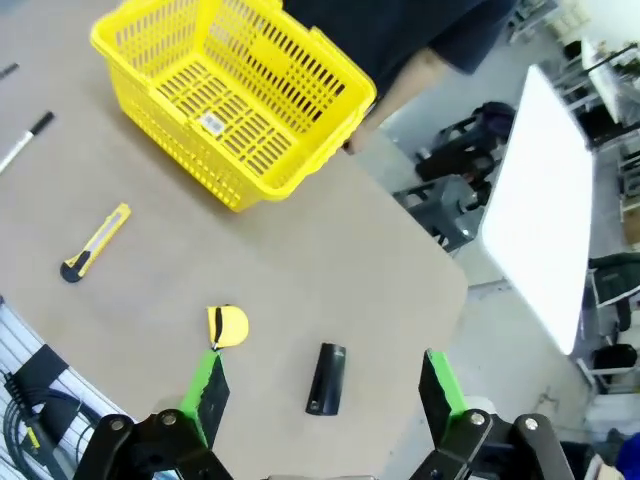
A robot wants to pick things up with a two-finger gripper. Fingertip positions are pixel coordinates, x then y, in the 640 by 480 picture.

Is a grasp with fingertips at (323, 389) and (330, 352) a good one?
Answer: No

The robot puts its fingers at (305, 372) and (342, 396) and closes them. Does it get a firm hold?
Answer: Yes

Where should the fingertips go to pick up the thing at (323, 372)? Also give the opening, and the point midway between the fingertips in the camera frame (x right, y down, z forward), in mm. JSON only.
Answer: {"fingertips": [[303, 388], [345, 381]], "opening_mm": 75, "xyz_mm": [9, 218, 558]}

